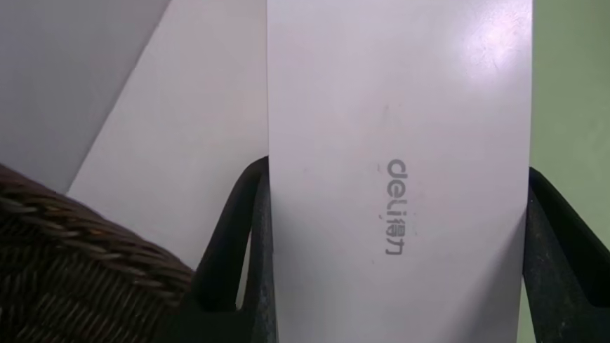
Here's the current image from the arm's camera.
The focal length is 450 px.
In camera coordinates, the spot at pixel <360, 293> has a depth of 117 millimeters.
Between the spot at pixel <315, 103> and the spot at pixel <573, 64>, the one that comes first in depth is the spot at pixel <315, 103>.
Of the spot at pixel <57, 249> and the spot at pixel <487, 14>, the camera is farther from the spot at pixel <57, 249>.
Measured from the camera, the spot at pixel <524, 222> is 108 millimeters away.
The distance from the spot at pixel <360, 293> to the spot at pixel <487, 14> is 76 millimeters.
